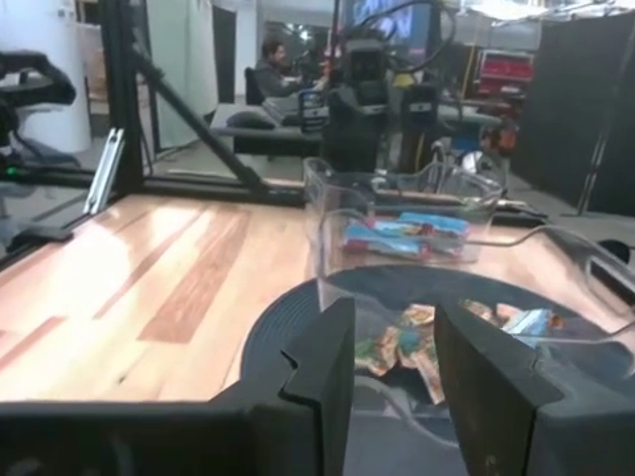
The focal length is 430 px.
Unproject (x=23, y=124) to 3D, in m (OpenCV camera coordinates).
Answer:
(-0.512, -0.197, 0.794)

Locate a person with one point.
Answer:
[278, 60]

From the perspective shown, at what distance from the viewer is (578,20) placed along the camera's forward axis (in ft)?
12.630

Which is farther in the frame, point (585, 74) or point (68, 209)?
point (585, 74)

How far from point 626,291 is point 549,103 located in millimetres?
4538

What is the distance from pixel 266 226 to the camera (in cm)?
67.0

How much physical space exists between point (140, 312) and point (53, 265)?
15.6 cm

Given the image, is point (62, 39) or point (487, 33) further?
point (487, 33)

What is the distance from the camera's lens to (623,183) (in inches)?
145.74

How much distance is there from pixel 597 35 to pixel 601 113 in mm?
718

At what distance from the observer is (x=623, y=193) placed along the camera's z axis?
3.744 meters

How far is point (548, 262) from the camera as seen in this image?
2.009ft

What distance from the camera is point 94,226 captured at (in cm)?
62.5

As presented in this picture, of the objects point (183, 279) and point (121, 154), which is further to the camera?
point (121, 154)

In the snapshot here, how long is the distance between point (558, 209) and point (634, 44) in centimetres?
152.4

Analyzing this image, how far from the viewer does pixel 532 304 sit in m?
0.486

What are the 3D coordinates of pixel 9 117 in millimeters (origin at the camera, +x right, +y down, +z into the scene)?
(-508, -201, 757)

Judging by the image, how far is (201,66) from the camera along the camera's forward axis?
462.0 centimetres
